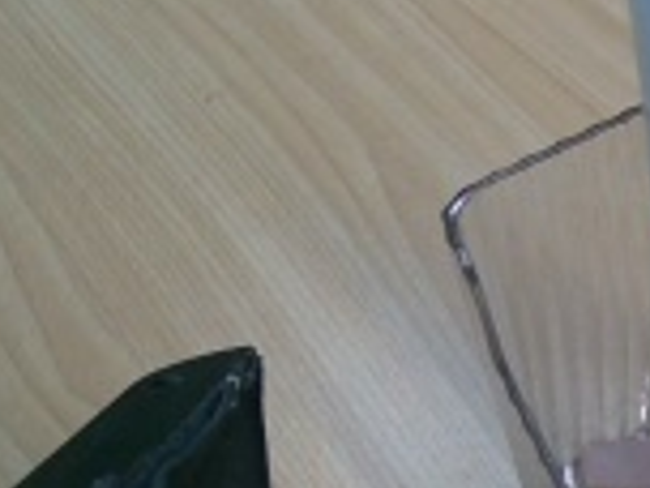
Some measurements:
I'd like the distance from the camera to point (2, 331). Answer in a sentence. Point (2, 331) sits 11.8 in from the camera.
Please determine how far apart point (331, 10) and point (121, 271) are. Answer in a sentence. The direct distance between point (331, 10) and point (121, 271) works out to 5.0 in.
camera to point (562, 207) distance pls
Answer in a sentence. From the viewpoint of this photo, point (562, 207) is 6.3 in away.
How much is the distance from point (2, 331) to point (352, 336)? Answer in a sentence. The vector from point (2, 331) to point (352, 336) has a length of 4.1 in.
